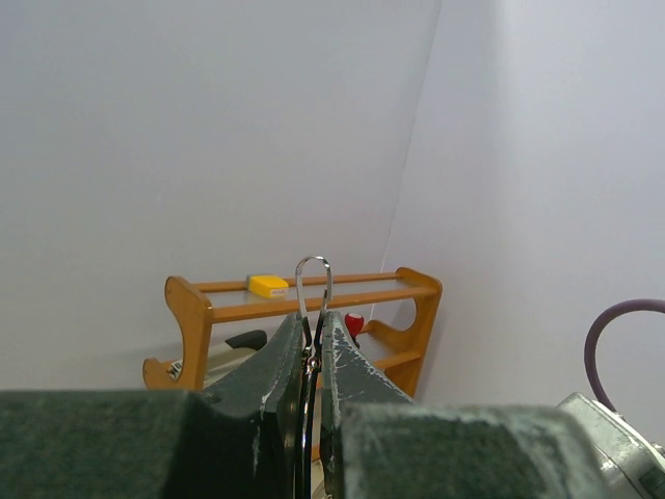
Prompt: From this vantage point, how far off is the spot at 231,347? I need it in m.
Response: The depth is 0.576 metres.

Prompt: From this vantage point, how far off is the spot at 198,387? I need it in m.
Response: The depth is 0.453 metres.

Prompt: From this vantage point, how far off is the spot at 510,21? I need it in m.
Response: The depth is 0.742 metres.

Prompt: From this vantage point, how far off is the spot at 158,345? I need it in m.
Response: The depth is 0.629 metres.

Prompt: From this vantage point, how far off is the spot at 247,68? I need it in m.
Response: The depth is 0.614 metres.

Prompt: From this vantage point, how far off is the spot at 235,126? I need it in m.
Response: The depth is 0.624 metres.

